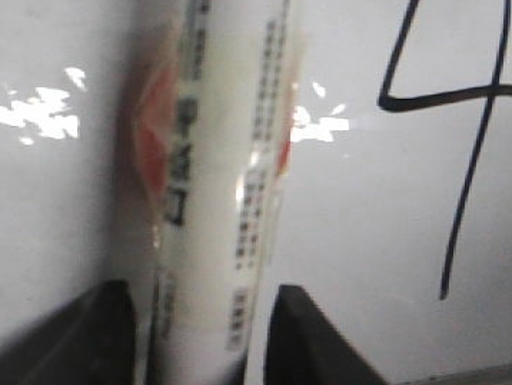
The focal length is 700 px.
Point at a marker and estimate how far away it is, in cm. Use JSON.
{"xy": [240, 42], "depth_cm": 9.9}
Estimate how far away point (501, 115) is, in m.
0.162
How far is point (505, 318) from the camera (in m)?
0.178
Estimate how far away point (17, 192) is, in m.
0.111
